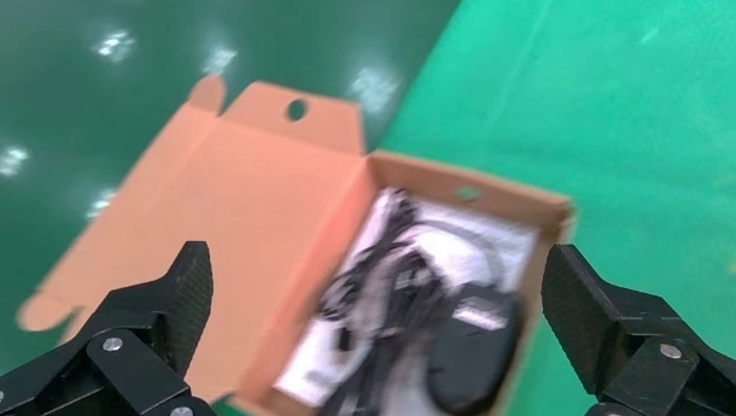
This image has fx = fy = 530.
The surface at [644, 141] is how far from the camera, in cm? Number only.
43.5

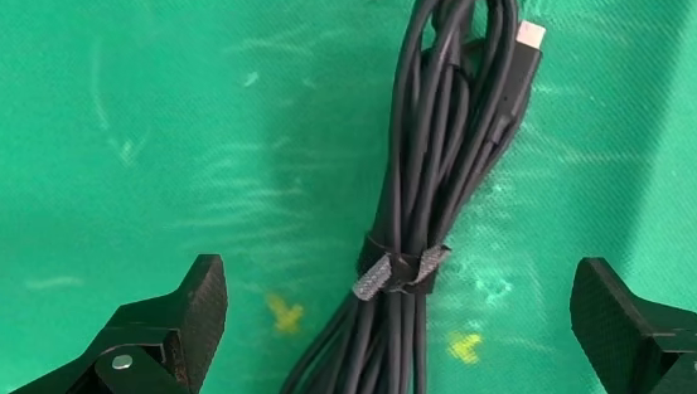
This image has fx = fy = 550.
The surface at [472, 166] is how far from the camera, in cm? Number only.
15.6

